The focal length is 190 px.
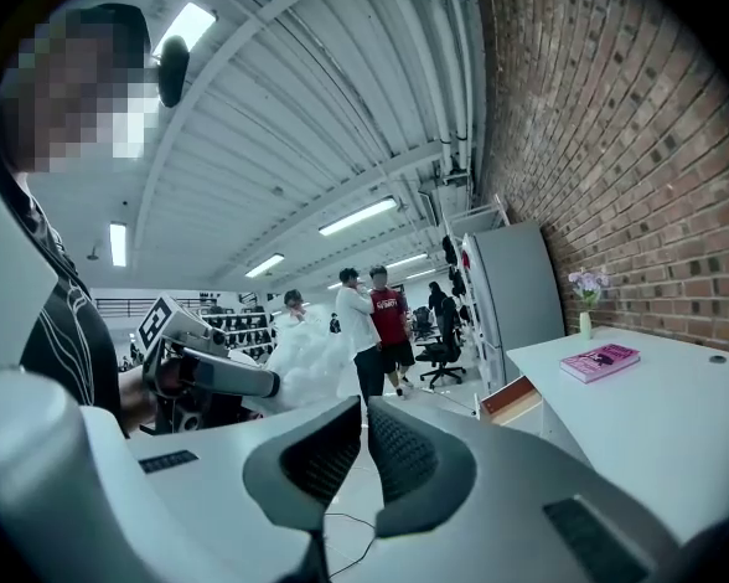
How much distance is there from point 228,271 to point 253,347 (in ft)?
6.71

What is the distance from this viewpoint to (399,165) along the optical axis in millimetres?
2139

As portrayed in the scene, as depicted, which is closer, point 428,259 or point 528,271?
point 528,271

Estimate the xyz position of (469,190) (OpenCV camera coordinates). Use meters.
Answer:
(1.556, -1.519, 2.420)

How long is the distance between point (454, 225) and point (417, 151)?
108.3cm

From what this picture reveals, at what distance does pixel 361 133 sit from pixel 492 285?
77.91 inches

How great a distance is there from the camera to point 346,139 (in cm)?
180.3

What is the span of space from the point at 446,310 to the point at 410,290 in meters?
2.51

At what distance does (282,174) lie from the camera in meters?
2.05

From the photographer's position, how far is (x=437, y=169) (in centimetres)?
248.6

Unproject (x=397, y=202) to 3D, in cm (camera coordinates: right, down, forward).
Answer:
(54.6, -147.9, 295.3)

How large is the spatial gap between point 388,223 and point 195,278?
4.98 meters

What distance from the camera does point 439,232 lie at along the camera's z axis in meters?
4.38

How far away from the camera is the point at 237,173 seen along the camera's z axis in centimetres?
178.0

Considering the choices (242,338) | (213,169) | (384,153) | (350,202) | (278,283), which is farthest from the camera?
(278,283)

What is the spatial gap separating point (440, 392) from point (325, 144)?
333.2 centimetres

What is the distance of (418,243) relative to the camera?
4574mm

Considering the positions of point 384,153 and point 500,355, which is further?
point 384,153

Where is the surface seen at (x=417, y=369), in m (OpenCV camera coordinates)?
(0.990, 1.443, 3.268)

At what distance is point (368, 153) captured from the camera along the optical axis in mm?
2062

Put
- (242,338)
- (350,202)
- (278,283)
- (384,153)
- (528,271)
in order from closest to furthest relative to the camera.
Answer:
1. (528,271)
2. (384,153)
3. (350,202)
4. (242,338)
5. (278,283)

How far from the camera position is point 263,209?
8.392 ft

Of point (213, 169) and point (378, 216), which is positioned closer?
point (213, 169)
